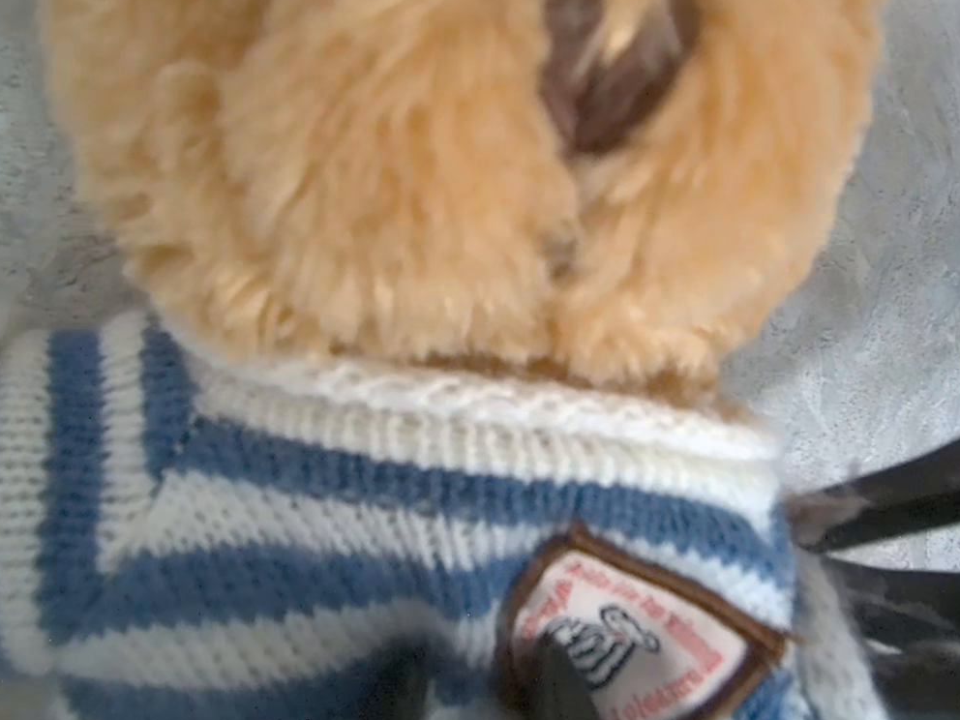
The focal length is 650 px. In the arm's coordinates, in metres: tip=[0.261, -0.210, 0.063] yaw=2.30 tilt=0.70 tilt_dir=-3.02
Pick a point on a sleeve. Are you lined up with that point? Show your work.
Sleeve: pixel (6, 475)
Where the gripper would land if lowered straight down: (468, 680)
Offset right in the image ≈ -0.062 m
Offset up in the image ≈ 0.028 m
Image right, in the arm's axes = (cos(yaw), sin(yaw)) = (cos(2.30), sin(2.30)) = (-0.666, 0.746)
Image up, in the arm's axes = (-sin(yaw), cos(yaw)) = (-0.746, -0.666)
Move = offset right · image right + offset up · image up = -0.062 · (-0.666, 0.746) + 0.028 · (-0.746, -0.666) = (0.020, -0.065) m
New position = tip + move = (0.261, -0.210) + (0.020, -0.065) = (0.281, -0.275) m
Distance to move = √(0.020² + (-0.065)²) = 0.068 m
Lined up (within 0.02 m)? 0.068 ≥ 0.02, so no
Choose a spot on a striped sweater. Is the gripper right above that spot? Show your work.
Striped sweater: pixel (161, 527)
Where the gripper would land if lowered straight down: (468, 680)
Offset right in the image ≈ -0.041 m
Offset up in the image ≈ 0.020 m
Image right, in the arm's axes = (cos(yaw), sin(yaw)) = (cos(2.30), sin(2.30)) = (-0.666, 0.746)
Image up, in the arm's axes = (-sin(yaw), cos(yaw)) = (-0.746, -0.666)
Move = offset right · image right + offset up · image up = -0.041 · (-0.666, 0.746) + 0.020 · (-0.746, -0.666) = (0.012, -0.044) m
New position = tip + move = (0.261, -0.210) + (0.012, -0.044) = (0.273, -0.254) m
Distance to move = √(0.012² + (-0.044)²) = 0.046 m
Lined up (within 0.02 m)? 0.046 ≥ 0.02, so no
